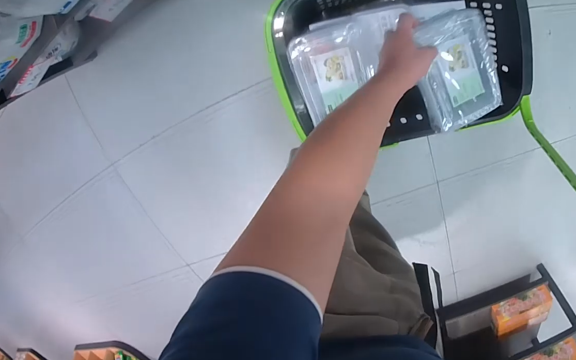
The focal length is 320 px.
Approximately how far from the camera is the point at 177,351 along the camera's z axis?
0.542ft

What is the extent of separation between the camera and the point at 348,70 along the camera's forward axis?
53.0 centimetres

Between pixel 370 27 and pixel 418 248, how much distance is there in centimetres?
111.4

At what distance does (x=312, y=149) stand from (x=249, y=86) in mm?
805

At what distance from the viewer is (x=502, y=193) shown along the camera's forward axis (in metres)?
1.23

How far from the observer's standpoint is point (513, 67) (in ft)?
1.73

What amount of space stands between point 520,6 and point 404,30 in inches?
12.06

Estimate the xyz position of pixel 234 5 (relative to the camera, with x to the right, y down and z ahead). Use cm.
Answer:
(-19.1, -52.8, 86.0)

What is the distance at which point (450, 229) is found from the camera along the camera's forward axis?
1312mm

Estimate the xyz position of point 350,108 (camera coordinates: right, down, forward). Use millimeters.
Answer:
(64, -76, 327)

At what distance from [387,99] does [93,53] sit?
1.16 metres

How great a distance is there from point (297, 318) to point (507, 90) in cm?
68.0

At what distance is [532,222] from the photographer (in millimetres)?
1336

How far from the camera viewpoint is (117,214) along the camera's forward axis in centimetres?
143.8

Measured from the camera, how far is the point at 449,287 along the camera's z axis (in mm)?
1489

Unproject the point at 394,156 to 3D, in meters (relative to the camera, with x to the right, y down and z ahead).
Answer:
(0.392, -0.089, 1.127)

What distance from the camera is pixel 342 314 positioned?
41.4 cm

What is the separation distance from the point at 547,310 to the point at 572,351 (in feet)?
1.19
